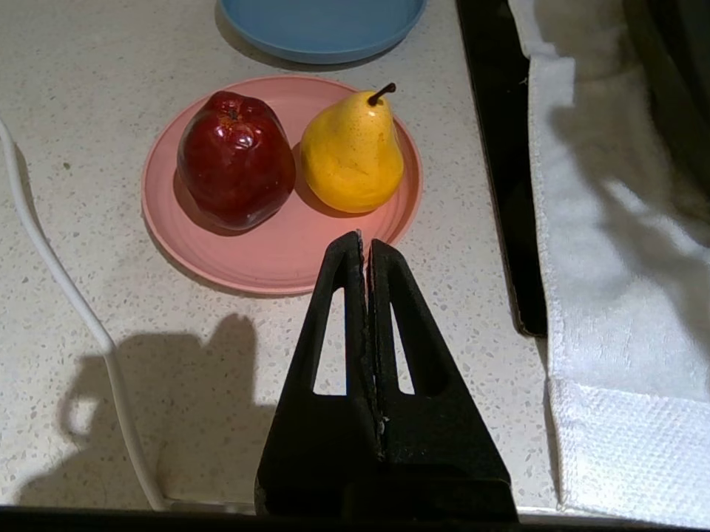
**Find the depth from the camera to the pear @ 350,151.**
~28.9 cm

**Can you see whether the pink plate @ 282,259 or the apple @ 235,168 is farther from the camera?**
the pink plate

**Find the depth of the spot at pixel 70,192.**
~32.9 cm

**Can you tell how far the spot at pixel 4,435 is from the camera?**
~24.5 cm

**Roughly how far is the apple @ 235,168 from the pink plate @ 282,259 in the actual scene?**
~7.2 cm

